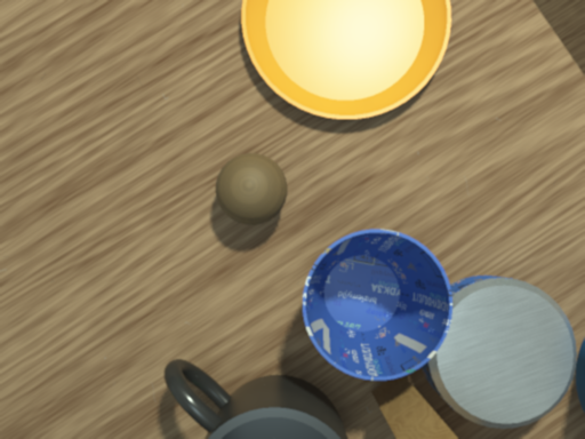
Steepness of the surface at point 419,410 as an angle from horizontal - 90 degrees
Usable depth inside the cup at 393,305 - 2.4 in
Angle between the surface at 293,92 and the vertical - 52 degrees
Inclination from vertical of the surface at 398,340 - 14 degrees
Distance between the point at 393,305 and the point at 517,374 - 3.1 in
